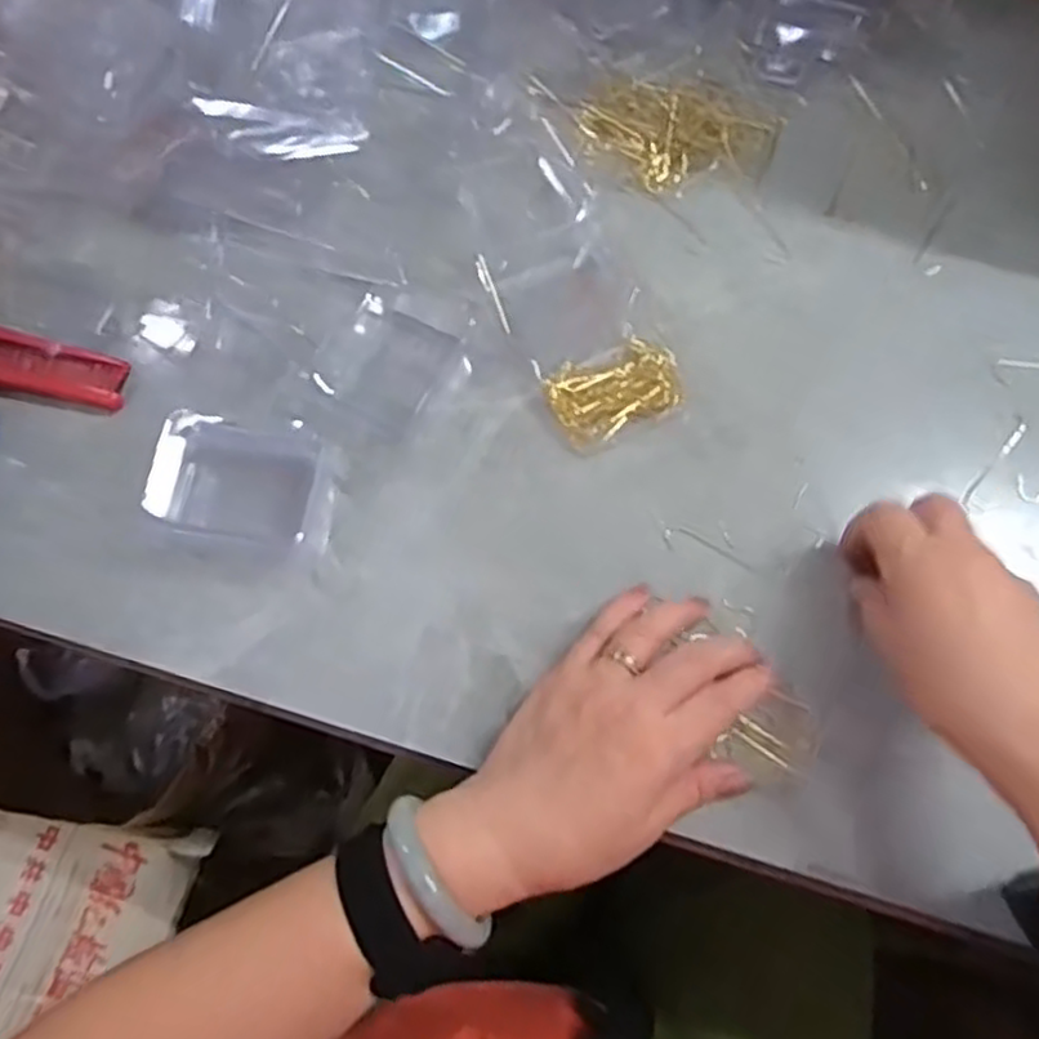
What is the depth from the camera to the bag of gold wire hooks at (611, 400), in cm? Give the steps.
Edge pixels: (554, 418), (675, 360)
Physical size parallel to the image plane ≈ 7.1 cm
Size in the image = √((675 − 554)² + (418 − 360)²) = 134 px
Focal length ≈ 860 px
Distance = focal length × physical size ÷ size in the image = 860 × 7.1 ÷ 134 = 45.6 cm
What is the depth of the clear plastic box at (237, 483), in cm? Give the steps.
Edge pixels: (150, 465), (335, 498)
Physical size parallel to the image plane ≈ 9.4 cm
Size in the image = √((335 − 150)² + (498 − 465)²) = 188 px
Distance = focal length × physical size ÷ size in the image = 860 × 9.4 ÷ 188 = 43.0 cm
